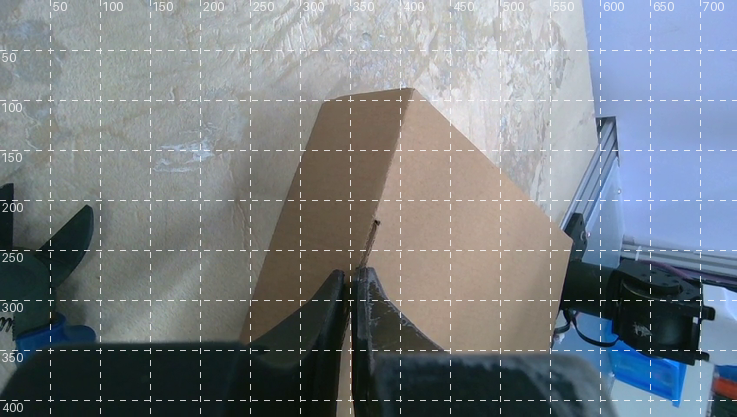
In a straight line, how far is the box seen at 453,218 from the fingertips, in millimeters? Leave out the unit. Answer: 64
